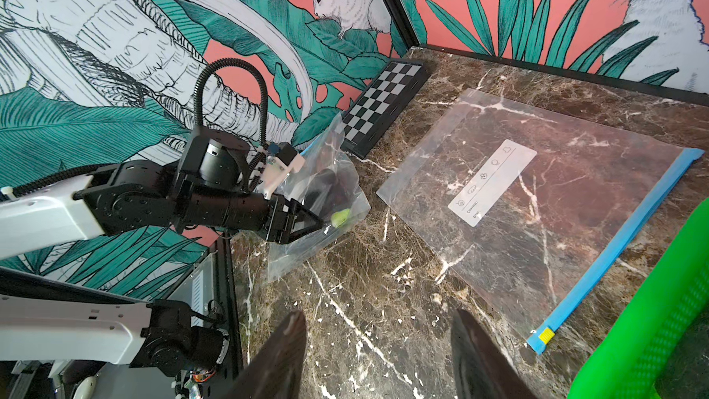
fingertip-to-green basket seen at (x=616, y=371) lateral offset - right: 16.1 cm
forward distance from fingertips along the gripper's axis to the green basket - 4.1 cm
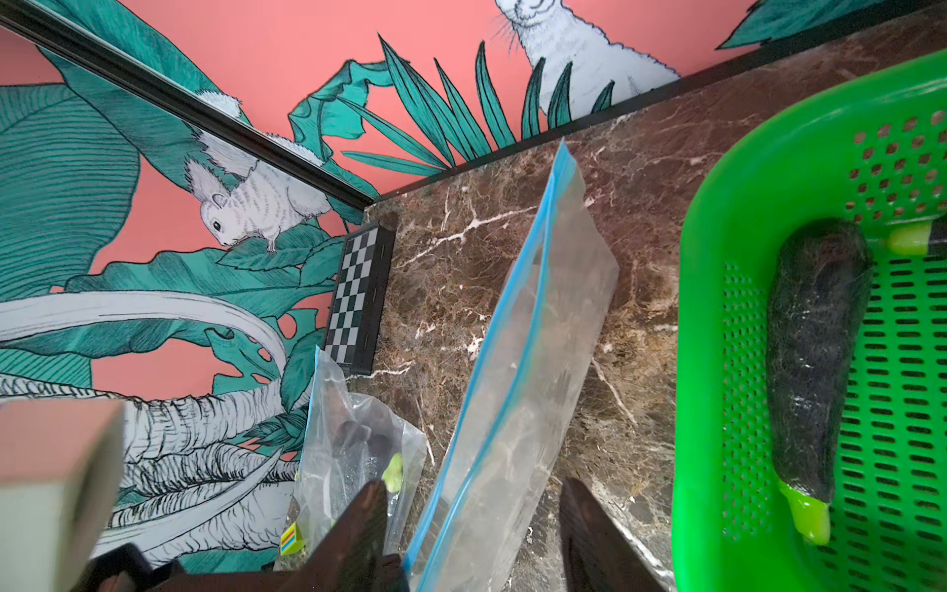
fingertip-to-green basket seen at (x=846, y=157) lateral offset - right: 18.7 cm
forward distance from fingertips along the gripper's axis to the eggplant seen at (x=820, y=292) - 10.3 cm
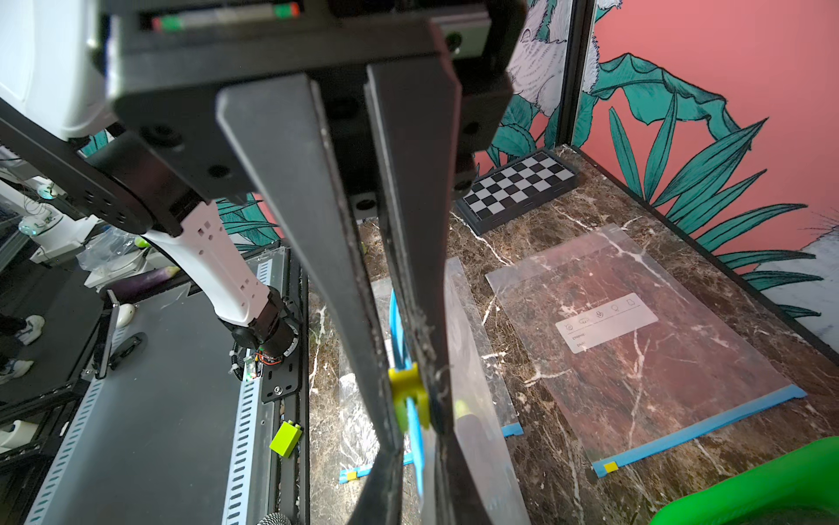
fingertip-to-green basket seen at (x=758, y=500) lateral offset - right: 29.8 cm
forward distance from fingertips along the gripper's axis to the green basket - 8.5 cm
